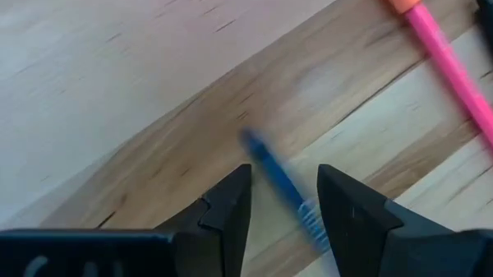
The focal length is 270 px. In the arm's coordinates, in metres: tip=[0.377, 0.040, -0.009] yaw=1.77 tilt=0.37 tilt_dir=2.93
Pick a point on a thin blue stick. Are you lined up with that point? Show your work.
Thin blue stick: pixel (278, 179)
Going straight down, the gripper lands at: (287, 176)
Error right in the image ≈ -0.003 m
Error up in the image ≈ -0.001 m
Image right, in the arm's axes = (cos(yaw), sin(yaw)) = (cos(1.77), sin(1.77)) = (-0.198, 0.980)
Image up, in the arm's axes = (-sin(yaw), cos(yaw)) = (-0.980, -0.198)
Move = error right × image right + error up × image up = -0.003 × (-0.198, 0.980) + (-0.001) × (-0.980, -0.198) = (0.002, -0.003) m
Target = tip + move = (0.377, 0.040) + (0.002, -0.003) = (0.379, 0.037) m
Distance to move = √(0.002² + (-0.003)²) = 0.004 m
Lined up (within 0.02 m)? 0.004 < 0.02, so yes
